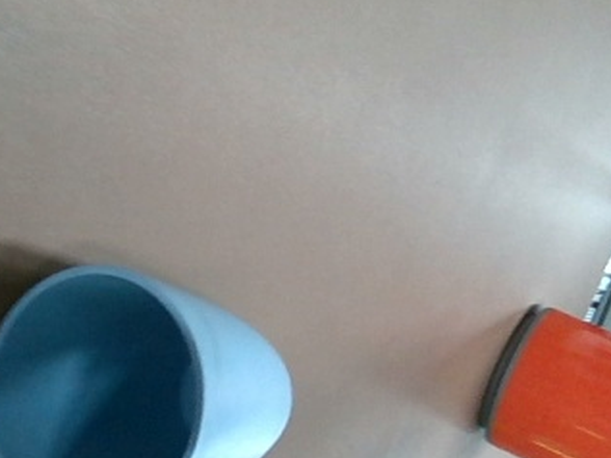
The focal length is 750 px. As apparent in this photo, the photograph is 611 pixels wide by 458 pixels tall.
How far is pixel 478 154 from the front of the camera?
1.809ft

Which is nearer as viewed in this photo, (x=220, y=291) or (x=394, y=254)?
(x=220, y=291)

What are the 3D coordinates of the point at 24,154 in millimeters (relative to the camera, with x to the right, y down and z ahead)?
(-84, -22, 219)

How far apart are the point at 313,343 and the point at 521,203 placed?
0.331 meters

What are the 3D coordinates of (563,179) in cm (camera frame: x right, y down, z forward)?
(26.3, -4.9, 78.5)

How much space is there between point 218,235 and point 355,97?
0.109 meters

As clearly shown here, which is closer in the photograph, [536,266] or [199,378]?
[199,378]

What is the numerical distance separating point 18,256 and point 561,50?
51.9cm

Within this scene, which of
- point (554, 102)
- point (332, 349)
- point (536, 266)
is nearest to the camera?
point (332, 349)

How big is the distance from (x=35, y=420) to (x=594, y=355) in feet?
2.274

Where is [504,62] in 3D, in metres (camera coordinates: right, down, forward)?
(0.135, -0.114, 0.529)

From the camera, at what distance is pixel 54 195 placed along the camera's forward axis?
234 mm

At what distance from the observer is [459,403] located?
2.458 feet

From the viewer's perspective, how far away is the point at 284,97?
0.324 meters

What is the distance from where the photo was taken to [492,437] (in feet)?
2.803

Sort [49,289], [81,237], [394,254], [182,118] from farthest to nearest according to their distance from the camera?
[394,254] > [182,118] > [81,237] > [49,289]

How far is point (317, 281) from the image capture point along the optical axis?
1.332 ft

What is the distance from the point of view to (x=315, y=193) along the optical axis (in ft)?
1.229

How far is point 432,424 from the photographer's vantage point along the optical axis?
696 millimetres

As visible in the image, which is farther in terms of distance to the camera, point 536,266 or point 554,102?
point 536,266

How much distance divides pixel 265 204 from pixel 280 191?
0.47 inches

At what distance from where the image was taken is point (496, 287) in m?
0.719

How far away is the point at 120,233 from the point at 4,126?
6.7 centimetres
